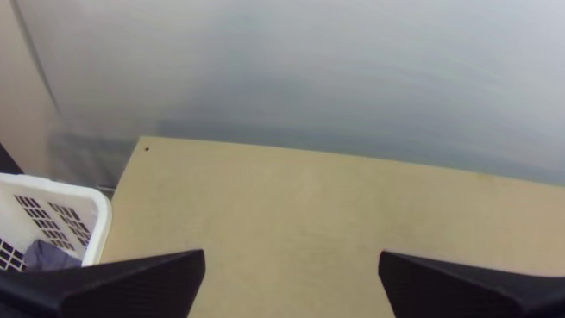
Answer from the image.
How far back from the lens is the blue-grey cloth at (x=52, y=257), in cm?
51.2 cm
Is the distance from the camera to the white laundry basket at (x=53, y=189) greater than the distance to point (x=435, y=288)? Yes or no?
yes
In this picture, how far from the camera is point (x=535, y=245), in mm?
348 mm
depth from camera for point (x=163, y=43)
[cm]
47.2 cm
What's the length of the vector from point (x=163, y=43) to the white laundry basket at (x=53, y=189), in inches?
12.3 in
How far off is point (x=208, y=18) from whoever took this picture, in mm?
432 mm
